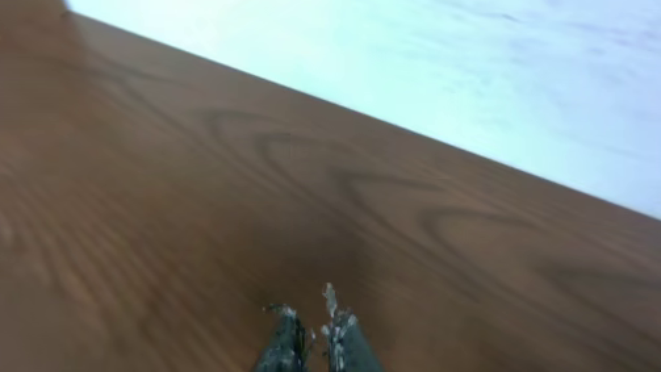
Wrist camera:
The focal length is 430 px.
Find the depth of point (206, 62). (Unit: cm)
62.6 centimeters.
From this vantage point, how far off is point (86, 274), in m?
0.353 meters.
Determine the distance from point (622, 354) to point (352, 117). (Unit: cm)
It comes to 33.6 centimeters.
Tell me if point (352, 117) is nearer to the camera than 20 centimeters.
no
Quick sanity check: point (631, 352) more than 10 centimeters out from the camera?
yes
